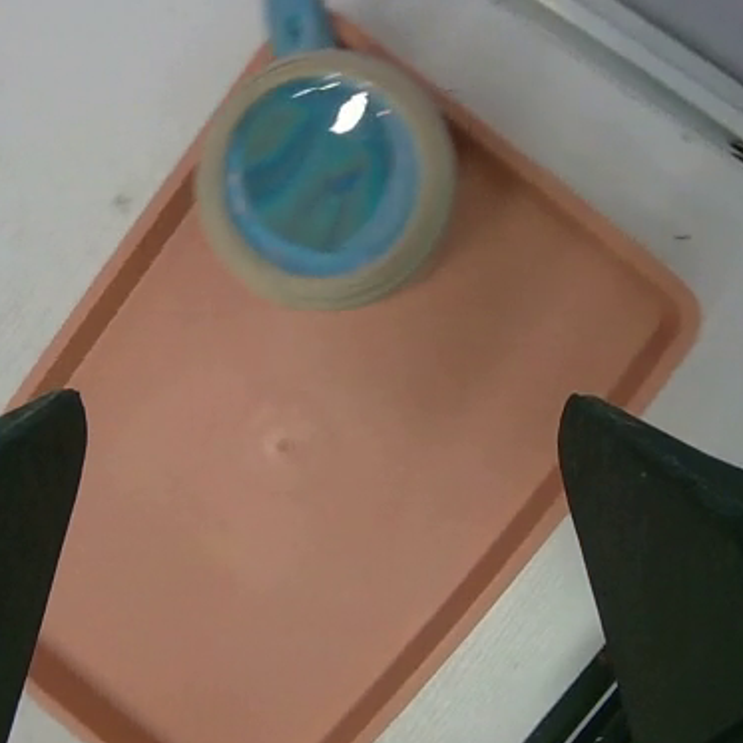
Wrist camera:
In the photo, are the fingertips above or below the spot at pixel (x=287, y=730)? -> above
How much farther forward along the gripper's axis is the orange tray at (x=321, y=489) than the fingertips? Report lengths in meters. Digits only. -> 0.092
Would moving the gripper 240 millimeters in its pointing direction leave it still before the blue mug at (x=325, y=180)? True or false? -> false
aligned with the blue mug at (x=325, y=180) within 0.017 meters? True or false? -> false
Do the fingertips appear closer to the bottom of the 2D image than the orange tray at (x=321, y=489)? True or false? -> false
